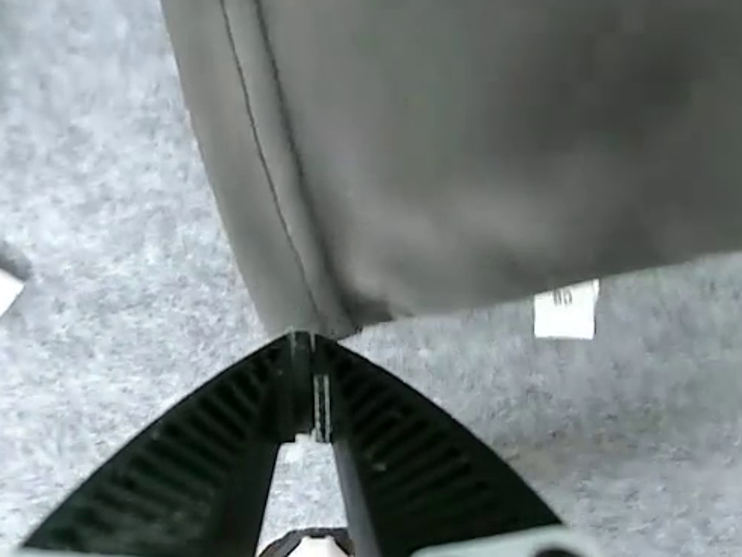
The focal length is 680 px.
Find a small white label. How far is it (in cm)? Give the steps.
Pixel: (565, 310)
Endpoints: (533, 309), (595, 309)
Size in pixels = 595 - 533 = 62 px
Actual size: about 1.7 cm
Depth = focal length * actual size / size in pixels = 680 * 1.7 / 62 = 18.6 cm
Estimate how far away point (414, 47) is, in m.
0.14
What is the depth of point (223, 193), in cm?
16.2
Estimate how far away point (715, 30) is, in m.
0.14
